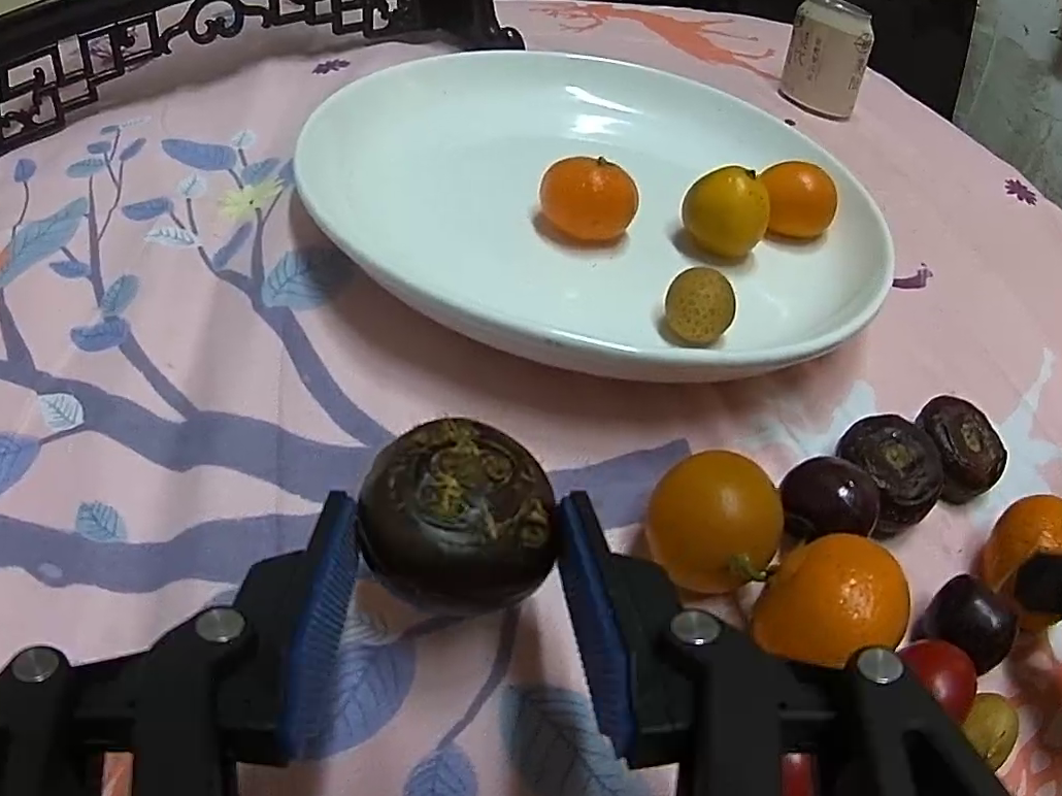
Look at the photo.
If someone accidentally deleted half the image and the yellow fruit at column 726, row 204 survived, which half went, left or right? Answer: Left
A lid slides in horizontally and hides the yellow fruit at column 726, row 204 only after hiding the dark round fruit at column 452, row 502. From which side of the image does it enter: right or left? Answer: Left
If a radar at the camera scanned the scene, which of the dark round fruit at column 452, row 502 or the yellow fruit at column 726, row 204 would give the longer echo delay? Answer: The yellow fruit
